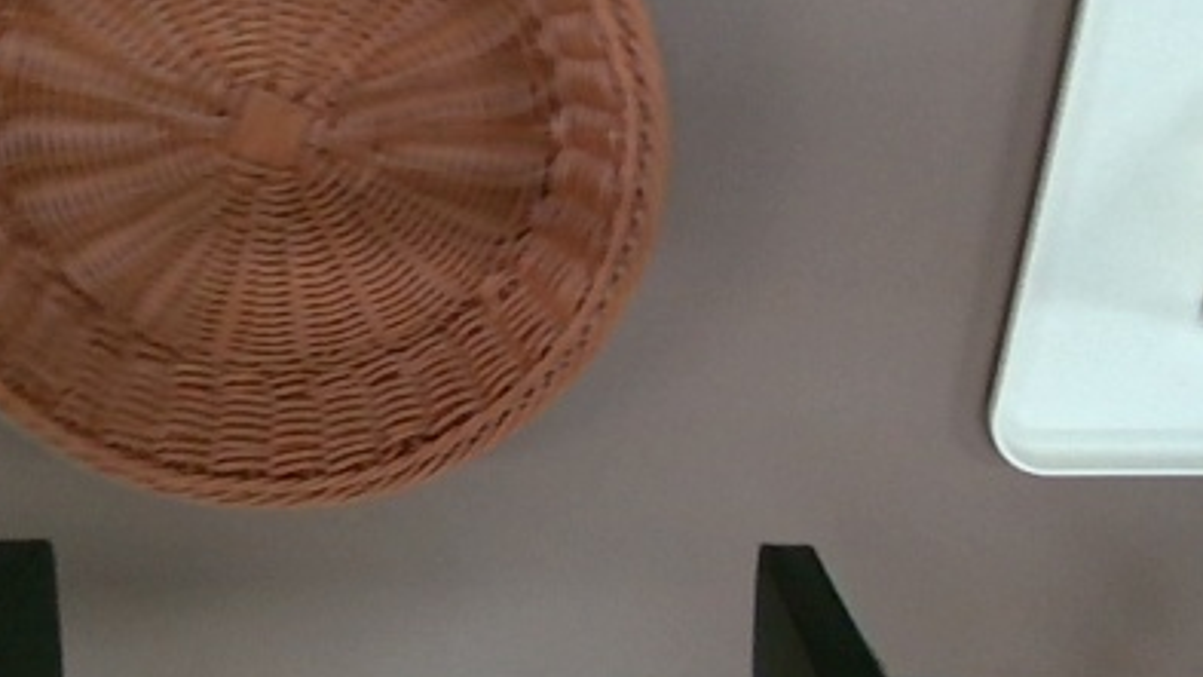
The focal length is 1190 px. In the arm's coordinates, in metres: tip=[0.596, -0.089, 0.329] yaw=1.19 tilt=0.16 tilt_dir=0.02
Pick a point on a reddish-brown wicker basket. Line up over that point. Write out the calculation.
Reddish-brown wicker basket: at (252, 121)
Going straight down, the gripper lands at: (415, 67)
Gap right in the image: about -0.064 m
Gap up in the image: about -0.020 m
Image right, in the arm's axes = (cos(yaw), sin(yaw)) = (cos(1.19), sin(1.19)) = (0.372, 0.928)
Image up, in the arm's axes = (-sin(yaw), cos(yaw)) = (-0.928, 0.372)
Move = gap right * image right + gap up * image up = -0.064 * (0.372, 0.928) + (-0.020) * (-0.928, 0.372) = (-0.005, -0.067) m
Goal = tip + move = (0.596, -0.089) + (-0.005, -0.067) = (0.591, -0.156) m
Distance to move = sqrt((-0.005)^2 + (-0.067)^2) = 0.067 m
Lined up before the move (within 0.02 m)? 0.067 >= 0.02, so no
